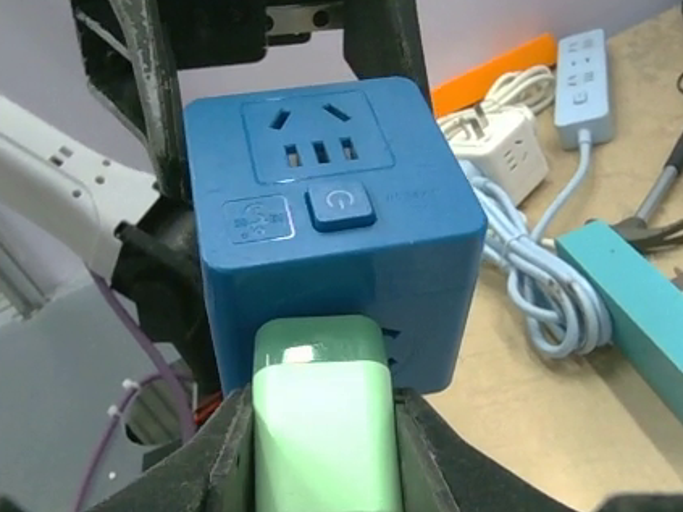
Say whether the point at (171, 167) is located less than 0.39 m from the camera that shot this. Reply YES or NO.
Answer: YES
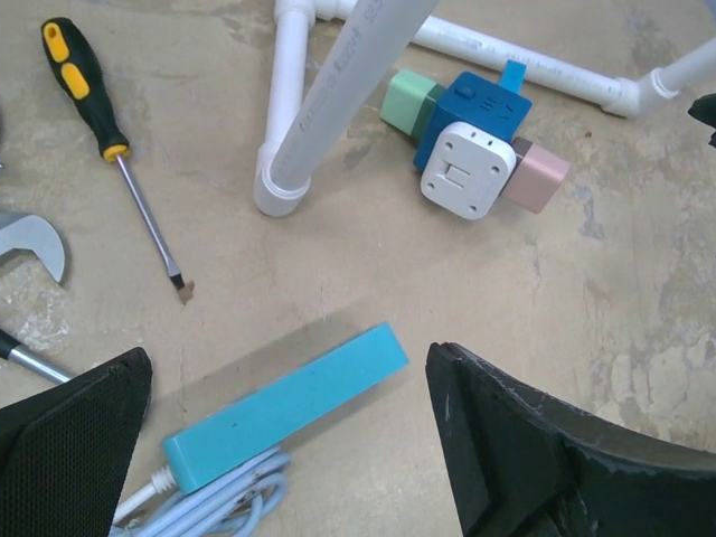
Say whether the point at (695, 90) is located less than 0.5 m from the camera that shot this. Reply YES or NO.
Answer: NO
